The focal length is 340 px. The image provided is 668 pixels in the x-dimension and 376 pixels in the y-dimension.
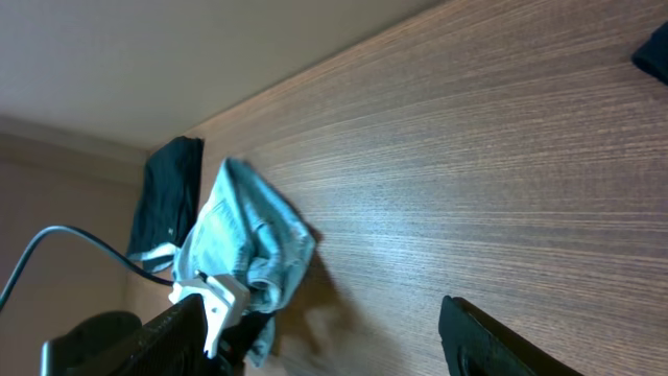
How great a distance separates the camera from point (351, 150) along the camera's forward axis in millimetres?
391

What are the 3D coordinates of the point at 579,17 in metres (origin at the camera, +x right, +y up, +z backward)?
(0.182, 0.124, -0.245)

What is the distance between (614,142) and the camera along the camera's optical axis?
21.8cm

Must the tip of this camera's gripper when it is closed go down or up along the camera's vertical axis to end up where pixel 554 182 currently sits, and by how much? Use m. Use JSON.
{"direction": "up", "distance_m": 0.038}

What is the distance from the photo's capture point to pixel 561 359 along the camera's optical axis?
0.713 feet

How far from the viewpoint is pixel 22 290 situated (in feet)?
2.66

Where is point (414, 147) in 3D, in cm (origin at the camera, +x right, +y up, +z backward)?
(8.1, 3.8, -32.8)

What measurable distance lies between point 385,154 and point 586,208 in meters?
0.18

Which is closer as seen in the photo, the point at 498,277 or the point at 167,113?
the point at 498,277

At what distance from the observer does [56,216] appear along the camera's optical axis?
34.04 inches

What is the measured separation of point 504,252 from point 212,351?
0.28 metres

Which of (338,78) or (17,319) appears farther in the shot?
(17,319)

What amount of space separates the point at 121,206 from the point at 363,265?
2.916 feet

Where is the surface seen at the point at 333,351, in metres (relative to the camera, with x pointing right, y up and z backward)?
(0.003, -0.174, -0.356)

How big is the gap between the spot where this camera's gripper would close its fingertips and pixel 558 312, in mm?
205

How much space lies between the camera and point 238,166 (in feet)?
1.79

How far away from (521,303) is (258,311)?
10.57 inches

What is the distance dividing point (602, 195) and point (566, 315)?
82mm

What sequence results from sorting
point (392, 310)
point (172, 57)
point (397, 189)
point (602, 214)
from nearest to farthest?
1. point (602, 214)
2. point (392, 310)
3. point (397, 189)
4. point (172, 57)

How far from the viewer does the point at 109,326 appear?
27.3 cm

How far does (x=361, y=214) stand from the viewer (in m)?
0.36

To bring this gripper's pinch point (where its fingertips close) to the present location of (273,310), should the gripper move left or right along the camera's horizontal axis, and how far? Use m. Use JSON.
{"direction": "left", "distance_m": 0.067}

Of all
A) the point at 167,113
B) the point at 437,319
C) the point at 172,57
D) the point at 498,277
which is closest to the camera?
the point at 498,277

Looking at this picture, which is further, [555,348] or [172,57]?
[172,57]

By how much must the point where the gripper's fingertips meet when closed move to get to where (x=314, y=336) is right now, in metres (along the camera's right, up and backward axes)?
(-0.018, -0.134, -0.285)

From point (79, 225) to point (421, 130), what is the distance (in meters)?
0.96

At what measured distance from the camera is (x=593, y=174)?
22.2 centimetres
